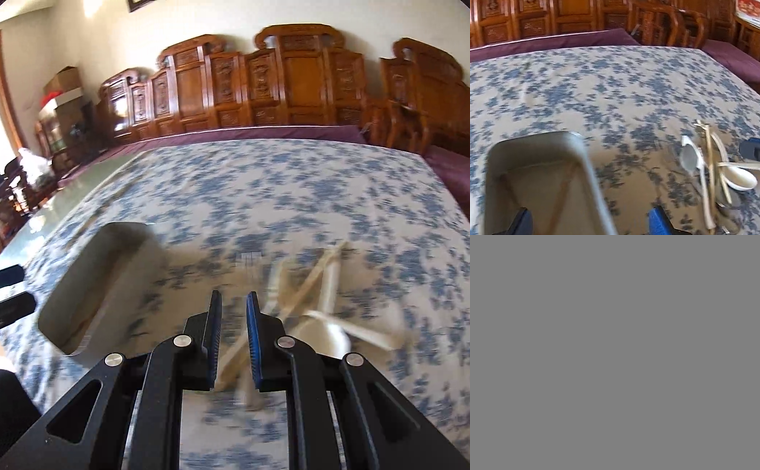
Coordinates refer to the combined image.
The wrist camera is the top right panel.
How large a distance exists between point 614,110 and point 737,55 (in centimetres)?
112.7

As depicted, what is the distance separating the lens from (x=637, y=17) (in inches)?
48.85

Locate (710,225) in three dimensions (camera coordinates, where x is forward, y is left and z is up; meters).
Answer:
(0.242, -0.121, -0.127)

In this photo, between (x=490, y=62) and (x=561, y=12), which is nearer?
(x=490, y=62)

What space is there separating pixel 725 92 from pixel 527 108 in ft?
1.573

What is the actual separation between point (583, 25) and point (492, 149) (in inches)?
46.50

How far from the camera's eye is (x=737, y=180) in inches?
11.92

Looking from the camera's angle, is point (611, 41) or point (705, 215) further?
point (611, 41)

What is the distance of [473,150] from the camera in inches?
12.56

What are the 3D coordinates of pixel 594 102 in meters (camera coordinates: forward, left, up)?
(0.450, 0.039, 0.030)

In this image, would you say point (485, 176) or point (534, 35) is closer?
point (485, 176)

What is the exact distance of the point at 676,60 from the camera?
2.286 ft

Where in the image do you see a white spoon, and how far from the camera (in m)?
(740, 177), 0.307 m

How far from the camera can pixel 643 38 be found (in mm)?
1163

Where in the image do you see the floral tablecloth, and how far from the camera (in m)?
(555,93), 0.472 m

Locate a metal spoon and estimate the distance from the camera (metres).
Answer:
[690,157], 0.341 metres

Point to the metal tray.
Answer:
[607, 228]

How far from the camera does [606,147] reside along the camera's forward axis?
350 mm

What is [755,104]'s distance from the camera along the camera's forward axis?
1.739ft

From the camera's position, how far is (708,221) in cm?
24.6

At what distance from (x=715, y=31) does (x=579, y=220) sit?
1648 millimetres
